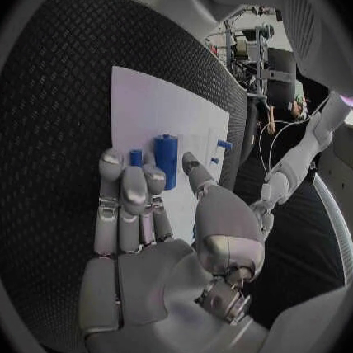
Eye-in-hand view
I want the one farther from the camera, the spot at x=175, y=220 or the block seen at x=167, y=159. The spot at x=175, y=220, it's more distant.
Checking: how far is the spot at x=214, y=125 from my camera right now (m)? 0.273 meters, roughly.
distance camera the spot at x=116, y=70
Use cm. It's 8.7 centimeters away.
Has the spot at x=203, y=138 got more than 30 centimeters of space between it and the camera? nope
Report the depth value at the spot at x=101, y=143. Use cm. Looks like 10.2 centimeters.
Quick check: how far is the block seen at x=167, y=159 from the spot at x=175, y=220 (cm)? roughly 15.0 centimeters
